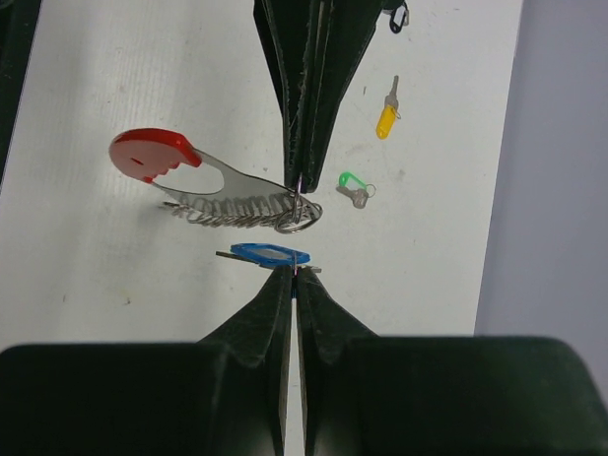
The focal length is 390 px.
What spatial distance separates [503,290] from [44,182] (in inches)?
27.15

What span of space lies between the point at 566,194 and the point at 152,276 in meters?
0.636

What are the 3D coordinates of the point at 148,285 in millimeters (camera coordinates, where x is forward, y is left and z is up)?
(355, 143, -53)

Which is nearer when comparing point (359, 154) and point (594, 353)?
point (359, 154)

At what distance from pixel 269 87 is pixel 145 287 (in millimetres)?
242

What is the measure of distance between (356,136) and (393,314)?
259mm

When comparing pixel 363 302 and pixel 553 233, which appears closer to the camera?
pixel 363 302

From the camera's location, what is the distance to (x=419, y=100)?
0.569 metres

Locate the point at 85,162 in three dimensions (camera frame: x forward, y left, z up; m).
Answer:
(0.319, 0.182, 0.055)

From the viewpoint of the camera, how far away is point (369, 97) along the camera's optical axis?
507 millimetres

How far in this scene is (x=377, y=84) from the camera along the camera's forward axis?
20.30 inches

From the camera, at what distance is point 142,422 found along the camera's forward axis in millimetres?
29

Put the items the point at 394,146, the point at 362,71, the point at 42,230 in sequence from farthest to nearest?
the point at 394,146
the point at 362,71
the point at 42,230

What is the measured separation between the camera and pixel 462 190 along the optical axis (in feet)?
2.129

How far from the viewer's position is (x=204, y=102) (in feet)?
1.235

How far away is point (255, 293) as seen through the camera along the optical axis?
0.423 m

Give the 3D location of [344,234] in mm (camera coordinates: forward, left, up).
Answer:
(496, -51, -9)

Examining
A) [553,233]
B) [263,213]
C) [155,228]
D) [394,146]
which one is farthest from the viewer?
[553,233]

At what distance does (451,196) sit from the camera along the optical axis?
24.83 inches

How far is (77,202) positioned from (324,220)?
0.872ft

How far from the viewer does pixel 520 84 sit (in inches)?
28.37

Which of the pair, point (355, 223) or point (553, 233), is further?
point (553, 233)

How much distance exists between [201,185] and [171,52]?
12.5cm
